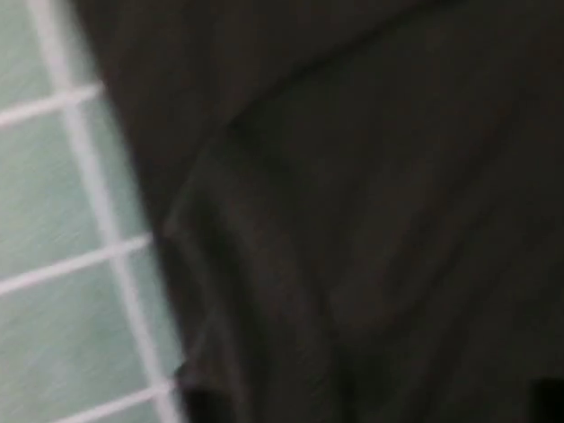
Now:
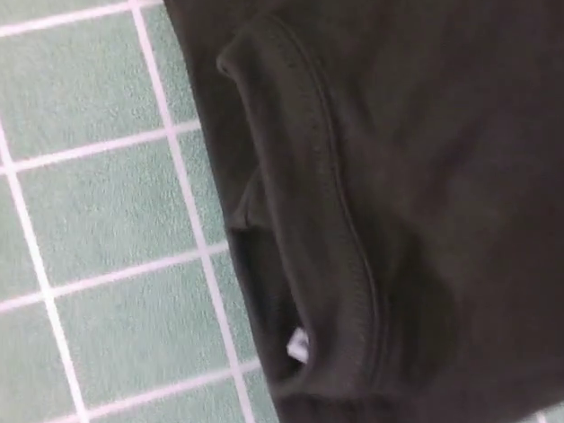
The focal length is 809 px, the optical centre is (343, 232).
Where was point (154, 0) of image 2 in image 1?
[93, 91]
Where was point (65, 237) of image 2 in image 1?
[6, 379]
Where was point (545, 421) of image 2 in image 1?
out of view
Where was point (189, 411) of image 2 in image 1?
out of view
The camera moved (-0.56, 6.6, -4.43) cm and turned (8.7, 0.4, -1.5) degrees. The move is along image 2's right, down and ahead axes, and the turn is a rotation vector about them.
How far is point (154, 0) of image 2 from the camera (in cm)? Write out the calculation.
Same point in image 1: (93, 91)
Lens distortion: small
Without the rotation = (93, 91) rotated by (-8.7, -0.4, 1.5) degrees = (93, 209)
Disparity in y = 209 - 0 = 209 px
Pixels from centre = 209 - 232 = -23 px
Depth = (focal length × move down - pixels from centre × move ahead) / disparity = (809 × 6.6 - (-23) × (-4.43)) / 209 = (5339.4 - 101.89) / 209 = 5237.51 / 209 = 25.1 cm
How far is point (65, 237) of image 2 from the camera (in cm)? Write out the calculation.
Same point in image 1: (6, 379)
Lens distortion: small
Without the rotation = (6, 379) rotated by (-8.7, -0.4, 1.5) degrees = (-20, 502)
Disparity in y = 502 - 237 = 265 px
Pixels from centre = 502 - 232 = 270 px
Depth = (focal length × move down - pixels from centre × move ahead) / disparity = (809 × 6.6 - 270 × (-4.43)) / 265 = (5339.4 - (-1196.1)) / 265 = 6535.5 / 265 = 24.7 cm
